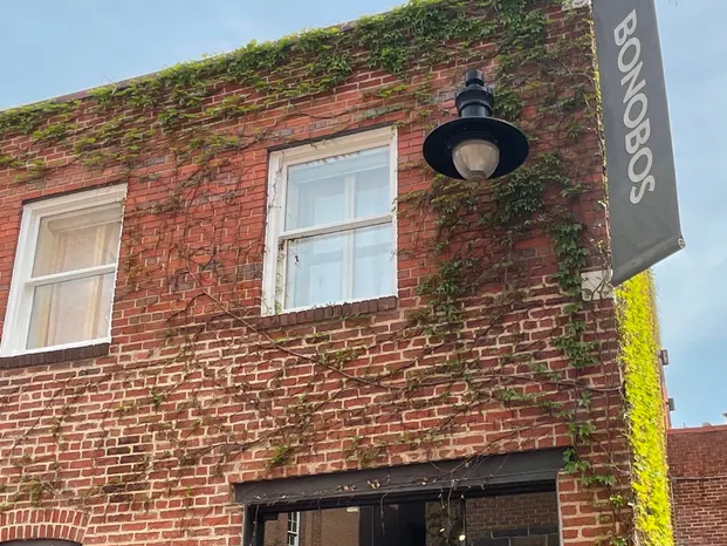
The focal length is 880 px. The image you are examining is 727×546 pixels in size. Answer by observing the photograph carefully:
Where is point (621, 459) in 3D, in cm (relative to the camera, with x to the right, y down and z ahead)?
(159, 116, 526)

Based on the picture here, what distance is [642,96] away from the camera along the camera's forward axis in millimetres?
5459

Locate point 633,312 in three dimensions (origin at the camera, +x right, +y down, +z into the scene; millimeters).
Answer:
(1988, 287, 6258)

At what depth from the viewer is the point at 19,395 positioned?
7582 mm

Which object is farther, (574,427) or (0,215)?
(0,215)

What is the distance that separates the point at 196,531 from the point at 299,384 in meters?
1.26

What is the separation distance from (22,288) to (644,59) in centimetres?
566

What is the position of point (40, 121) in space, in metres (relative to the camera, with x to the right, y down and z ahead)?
(-2.97, -1.41, 8.64)

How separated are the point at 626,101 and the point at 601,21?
0.84m

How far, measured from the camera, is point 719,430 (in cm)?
1416

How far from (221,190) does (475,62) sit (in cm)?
234

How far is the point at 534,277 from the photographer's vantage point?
5965 millimetres

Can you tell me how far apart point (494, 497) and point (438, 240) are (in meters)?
1.87

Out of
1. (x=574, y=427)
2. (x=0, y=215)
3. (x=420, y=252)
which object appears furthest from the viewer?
(x=0, y=215)

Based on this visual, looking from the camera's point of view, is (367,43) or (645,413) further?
(367,43)

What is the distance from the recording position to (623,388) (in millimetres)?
5426

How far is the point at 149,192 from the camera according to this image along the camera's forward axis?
782 centimetres

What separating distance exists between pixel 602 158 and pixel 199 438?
359 cm

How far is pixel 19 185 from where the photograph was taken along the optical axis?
851 cm

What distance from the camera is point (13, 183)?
8548 millimetres

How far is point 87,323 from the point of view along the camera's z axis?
7.82 meters

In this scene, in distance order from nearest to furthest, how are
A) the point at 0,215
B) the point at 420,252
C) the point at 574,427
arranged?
1. the point at 574,427
2. the point at 420,252
3. the point at 0,215

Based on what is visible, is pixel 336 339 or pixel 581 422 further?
pixel 336 339
